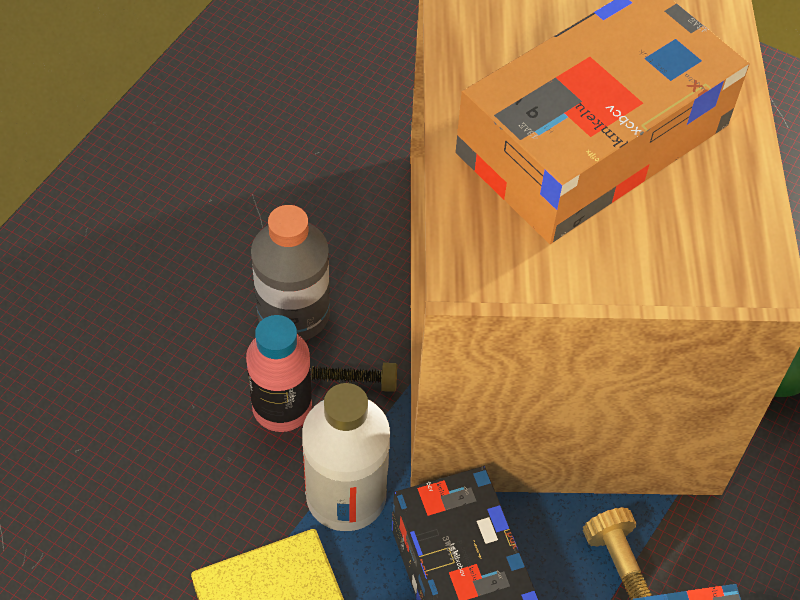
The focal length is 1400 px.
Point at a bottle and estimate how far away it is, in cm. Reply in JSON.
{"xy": [346, 459], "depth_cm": 96.1}
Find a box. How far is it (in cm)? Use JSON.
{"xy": [597, 110], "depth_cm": 87.1}
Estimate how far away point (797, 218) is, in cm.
122.4
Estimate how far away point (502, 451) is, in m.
1.014
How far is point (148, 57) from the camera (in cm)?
237.6
